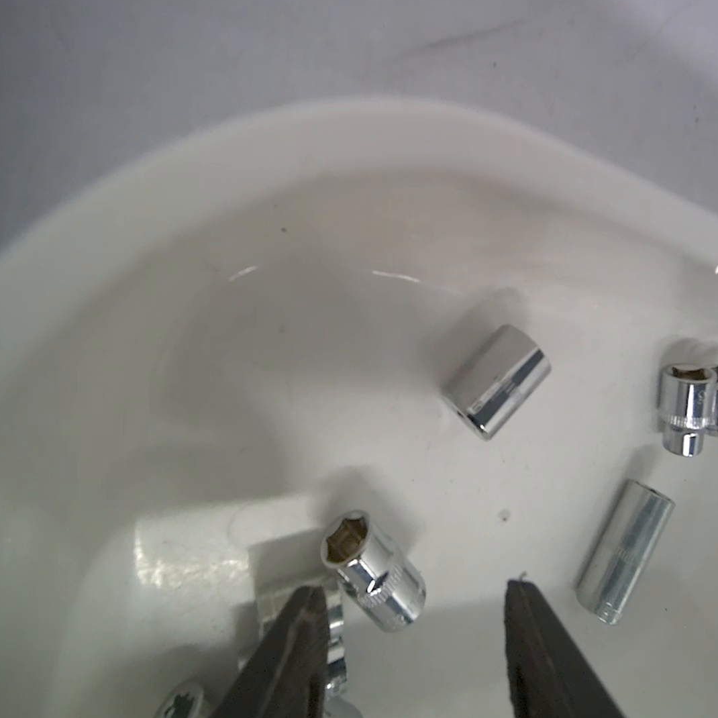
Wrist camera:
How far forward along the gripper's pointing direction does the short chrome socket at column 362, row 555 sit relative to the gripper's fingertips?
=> 1.8 cm
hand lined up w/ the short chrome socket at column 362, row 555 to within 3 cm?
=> yes
